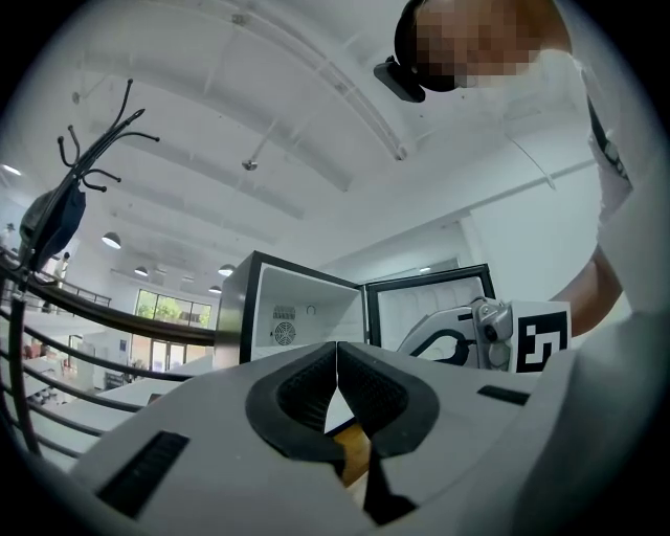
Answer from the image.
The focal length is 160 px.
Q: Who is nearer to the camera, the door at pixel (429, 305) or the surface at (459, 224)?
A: the door at pixel (429, 305)
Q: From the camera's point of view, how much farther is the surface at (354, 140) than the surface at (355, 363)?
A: 2.28 metres
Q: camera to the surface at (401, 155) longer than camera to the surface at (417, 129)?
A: yes
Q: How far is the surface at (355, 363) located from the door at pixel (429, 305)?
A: 0.55 metres
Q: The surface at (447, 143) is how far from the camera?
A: 1.92 metres
